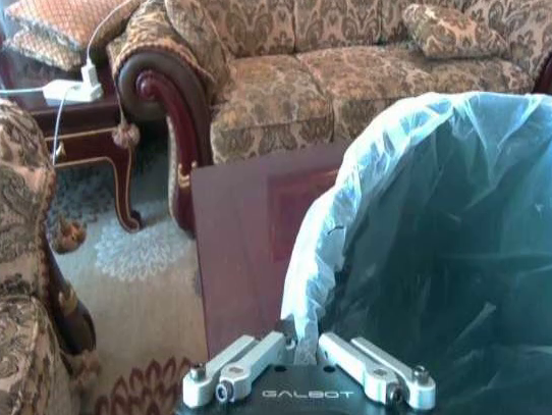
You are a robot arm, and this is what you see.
Query: Can you measure the bin at x=459, y=256 to point x=42, y=103 in millimetres?
Result: roughly 1481 millimeters
Query: What's the depth of point x=500, y=354 in this frame in millimetres?
Result: Its depth is about 256 millimeters.
Query: The bin at x=459, y=256 — depth in millimetres?
Result: Looks like 257 millimeters.
